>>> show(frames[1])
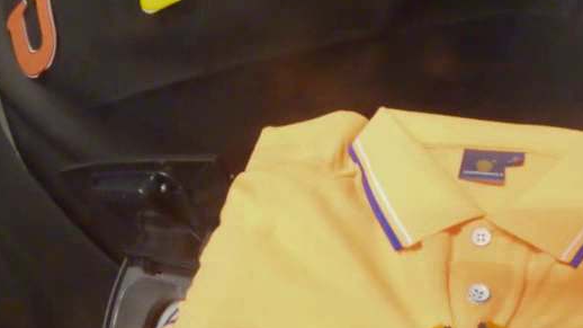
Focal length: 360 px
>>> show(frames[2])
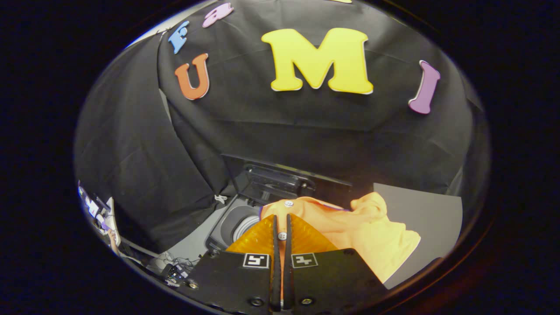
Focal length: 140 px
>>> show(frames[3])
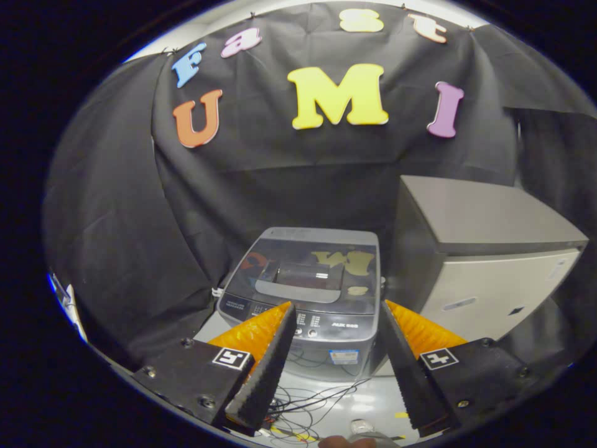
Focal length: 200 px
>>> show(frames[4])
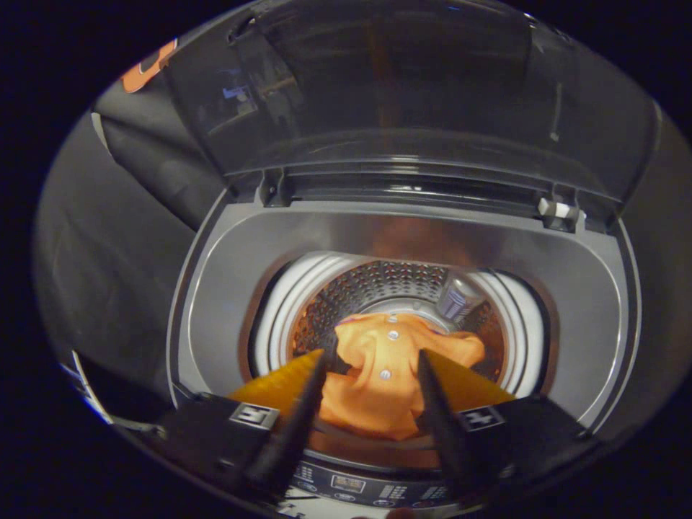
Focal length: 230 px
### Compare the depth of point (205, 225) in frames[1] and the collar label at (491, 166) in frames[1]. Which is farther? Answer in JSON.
{"estimate": "point (205, 225) in frames[1]"}

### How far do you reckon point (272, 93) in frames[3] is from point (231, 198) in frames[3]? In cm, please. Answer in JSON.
{"estimate_cm": 43.4}

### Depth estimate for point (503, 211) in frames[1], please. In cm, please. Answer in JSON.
{"estimate_cm": 15.5}

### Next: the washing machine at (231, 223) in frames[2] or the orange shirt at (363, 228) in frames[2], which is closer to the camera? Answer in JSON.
{"estimate": "orange shirt"}

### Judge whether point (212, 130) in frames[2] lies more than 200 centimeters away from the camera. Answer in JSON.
{"estimate": false}

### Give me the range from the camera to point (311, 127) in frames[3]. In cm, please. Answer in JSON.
{"estimate_cm": 48.4}

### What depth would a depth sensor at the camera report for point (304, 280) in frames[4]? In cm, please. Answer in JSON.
{"estimate_cm": 26.2}

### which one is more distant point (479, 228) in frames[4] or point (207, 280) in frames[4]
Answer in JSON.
{"estimate": "point (207, 280) in frames[4]"}

